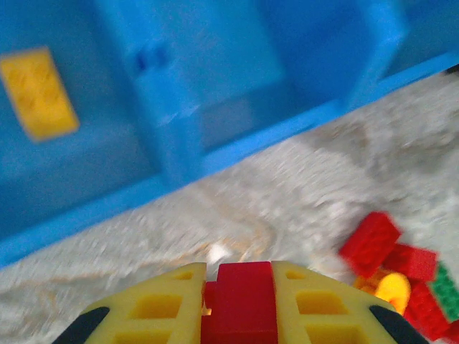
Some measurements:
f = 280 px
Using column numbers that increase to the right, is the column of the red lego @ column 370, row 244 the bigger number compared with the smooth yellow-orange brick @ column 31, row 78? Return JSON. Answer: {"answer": "yes"}
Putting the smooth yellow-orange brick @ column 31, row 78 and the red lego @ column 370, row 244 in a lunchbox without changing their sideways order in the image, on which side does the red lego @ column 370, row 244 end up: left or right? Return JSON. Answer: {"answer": "right"}
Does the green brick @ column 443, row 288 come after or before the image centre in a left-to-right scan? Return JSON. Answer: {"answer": "after"}
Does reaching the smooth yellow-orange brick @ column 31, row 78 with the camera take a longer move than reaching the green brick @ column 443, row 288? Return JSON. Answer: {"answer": "no"}
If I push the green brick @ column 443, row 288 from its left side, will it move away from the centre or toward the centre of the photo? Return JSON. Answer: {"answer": "away from the centre"}
